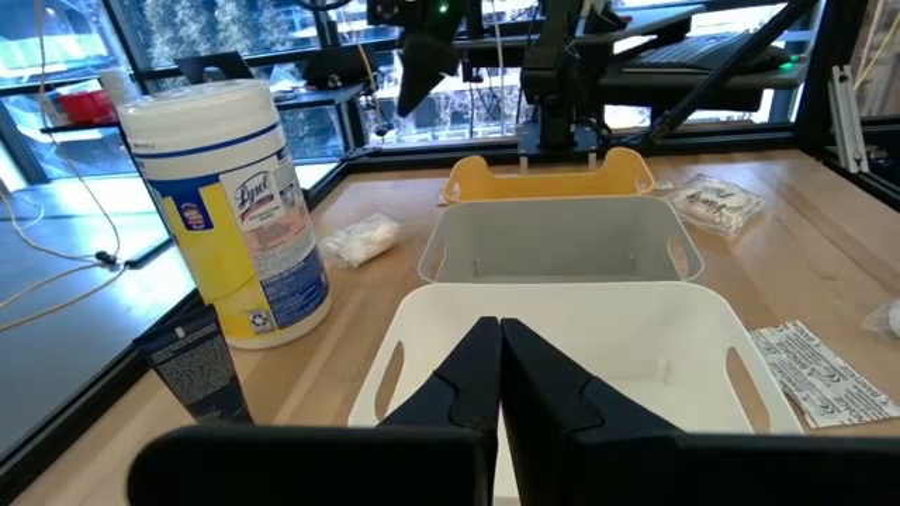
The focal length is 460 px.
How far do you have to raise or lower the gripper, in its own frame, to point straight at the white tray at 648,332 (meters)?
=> Move the gripper 0.088 meters down.
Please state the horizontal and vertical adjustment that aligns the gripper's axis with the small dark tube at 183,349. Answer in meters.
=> You'd move 0.176 meters left and 0.091 meters down.
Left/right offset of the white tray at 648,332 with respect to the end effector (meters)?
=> My estimate is 0.113 meters right.
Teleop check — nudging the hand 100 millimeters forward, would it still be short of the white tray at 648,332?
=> Yep.
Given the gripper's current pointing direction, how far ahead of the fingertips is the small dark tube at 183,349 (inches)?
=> Approximately 5.6 inches.
